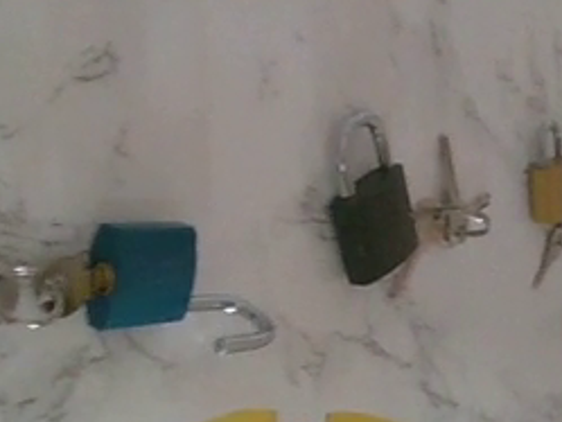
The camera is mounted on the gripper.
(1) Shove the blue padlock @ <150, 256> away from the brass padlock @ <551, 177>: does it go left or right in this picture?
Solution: Left.
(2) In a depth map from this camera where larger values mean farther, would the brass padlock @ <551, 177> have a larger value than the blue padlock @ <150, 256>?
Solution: Yes.
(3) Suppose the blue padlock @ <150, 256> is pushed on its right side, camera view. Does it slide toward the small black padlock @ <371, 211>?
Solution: No.
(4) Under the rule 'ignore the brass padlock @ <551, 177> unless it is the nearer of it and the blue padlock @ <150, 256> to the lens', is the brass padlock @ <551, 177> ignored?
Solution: Yes.
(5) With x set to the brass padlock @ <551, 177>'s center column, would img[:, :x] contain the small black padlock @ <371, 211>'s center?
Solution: Yes.
